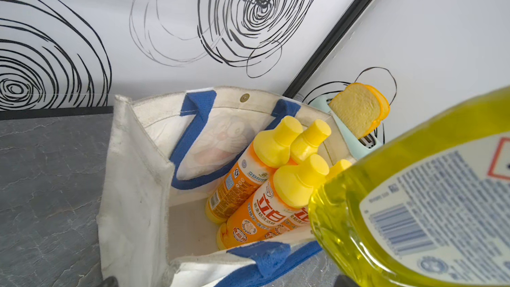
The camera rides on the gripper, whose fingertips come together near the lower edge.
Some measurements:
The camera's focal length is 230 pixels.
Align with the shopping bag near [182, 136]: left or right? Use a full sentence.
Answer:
Relative to my fingers, the shopping bag near [182, 136] is on my left.
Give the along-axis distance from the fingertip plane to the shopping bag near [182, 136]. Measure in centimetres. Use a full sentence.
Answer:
The shopping bag near [182, 136] lies ahead of the gripper tips, along the gripper axis, by 18.1 centimetres.
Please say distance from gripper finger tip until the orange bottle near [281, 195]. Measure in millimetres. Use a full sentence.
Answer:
The orange bottle near [281, 195] sits 191 millimetres from the gripper's fingertips.
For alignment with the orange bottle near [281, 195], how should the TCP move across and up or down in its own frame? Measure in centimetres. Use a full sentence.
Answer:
The alignment correction needed for the orange bottle near [281, 195] in the gripper's own frame is 6.7 centimetres right and 7.7 centimetres down.
